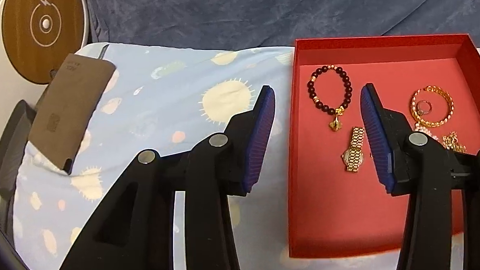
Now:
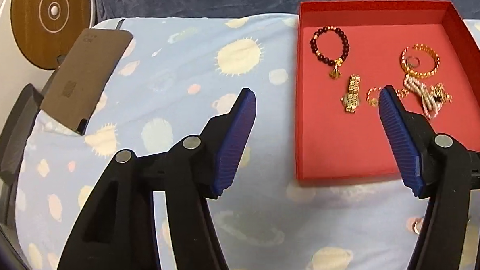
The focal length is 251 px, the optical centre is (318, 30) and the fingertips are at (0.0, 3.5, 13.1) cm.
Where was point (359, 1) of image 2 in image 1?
[364, 37]
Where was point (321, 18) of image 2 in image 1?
[320, 55]
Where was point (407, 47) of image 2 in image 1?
[418, 90]
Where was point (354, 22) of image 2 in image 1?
[358, 60]
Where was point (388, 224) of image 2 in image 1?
out of view
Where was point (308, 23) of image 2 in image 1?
[305, 61]
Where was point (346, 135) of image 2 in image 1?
[347, 198]
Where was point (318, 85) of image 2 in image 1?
[315, 138]
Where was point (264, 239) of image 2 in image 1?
out of view
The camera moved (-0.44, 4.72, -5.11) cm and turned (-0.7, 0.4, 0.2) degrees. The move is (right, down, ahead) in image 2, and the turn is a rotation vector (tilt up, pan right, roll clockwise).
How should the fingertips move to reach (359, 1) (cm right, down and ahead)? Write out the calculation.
In image 1: (364, 37)
Lens distortion: small
Without the rotation = (364, 37) rotated by (0.7, -0.4, -0.2) degrees = (362, 34)
Disparity in y = 34 - 1 = 33 px
Pixels from centre = 34 - 30 = 4 px
Depth = (focal length × move down - pixels from centre × move ahead) / disparity = (251 × 4.72 - 4 × (-5.11)) / 33 = (1184.72 - (-20.44)) / 33 = 1205.16 / 33 = 36.5 cm
Right of the camera ≈ 6.1 cm
Down from the camera ≈ -4.3 cm
Offset = (right, down, depth) - fingertips = (6.1, -4.3, 36.5) - (0.0, 3.5, 13.1) = (6.1, -7.8, 23.4) cm
Is that point where the fingertips would close? no
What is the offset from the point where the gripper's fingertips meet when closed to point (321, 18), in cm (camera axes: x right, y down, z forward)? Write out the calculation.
In image 1: (320, 55)
Lens distortion: small
Without the rotation = (320, 55) rotated by (0.7, -0.4, -0.2) degrees = (318, 52)
Disparity in y = 52 - 18 = 34 px
Pixels from centre = 52 - 30 = 22 px
Depth = (focal length × move down - pixels from centre × move ahead) / disparity = (251 × 4.72 - 22 × (-5.11)) / 34 = (1184.72 - (-112.42)) / 34 = 1297.14 / 34 = 38.2 cm
Right of the camera ≈ 0.6 cm
Down from the camera ≈ -1.9 cm
Offset = (right, down, depth) - fingertips = (0.6, -1.9, 38.2) - (0.0, 3.5, 13.1) = (0.6, -5.4, 25.1) cm
Is that point where the fingertips would close? no
